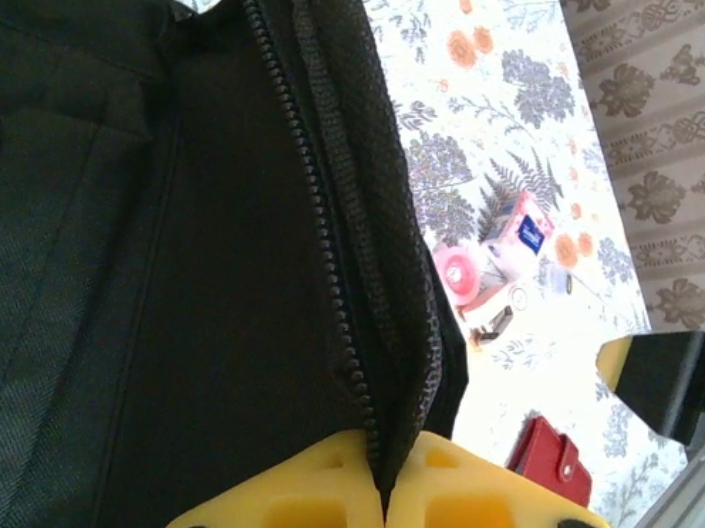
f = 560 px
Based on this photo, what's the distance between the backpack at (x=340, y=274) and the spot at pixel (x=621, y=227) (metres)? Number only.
0.68
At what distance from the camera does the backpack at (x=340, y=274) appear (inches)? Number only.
3
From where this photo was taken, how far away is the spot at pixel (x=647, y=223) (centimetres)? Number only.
70
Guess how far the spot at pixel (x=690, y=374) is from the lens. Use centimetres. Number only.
29
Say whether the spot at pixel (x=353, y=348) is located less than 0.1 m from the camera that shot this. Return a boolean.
True
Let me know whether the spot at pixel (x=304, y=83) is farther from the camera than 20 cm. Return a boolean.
False
